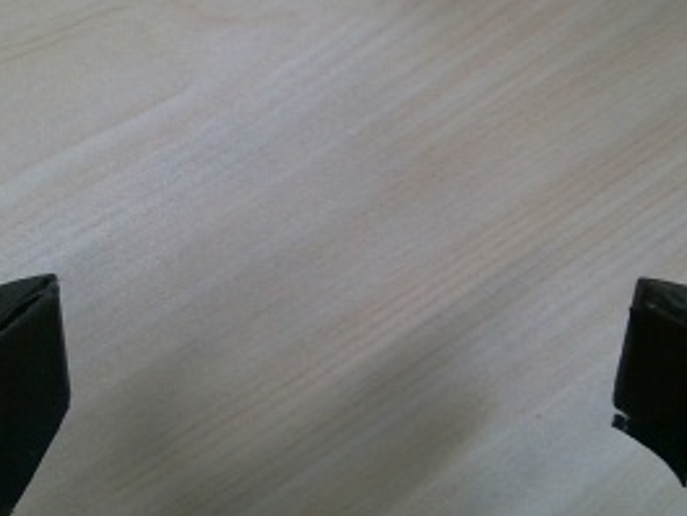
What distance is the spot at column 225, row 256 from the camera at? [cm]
about 13 centimeters
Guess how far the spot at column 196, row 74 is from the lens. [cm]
about 14 centimeters
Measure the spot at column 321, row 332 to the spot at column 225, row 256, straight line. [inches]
about 1 inch
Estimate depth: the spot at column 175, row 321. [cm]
about 12 centimeters
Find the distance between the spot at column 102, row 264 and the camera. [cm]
about 12 centimeters
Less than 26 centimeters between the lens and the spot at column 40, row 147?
yes
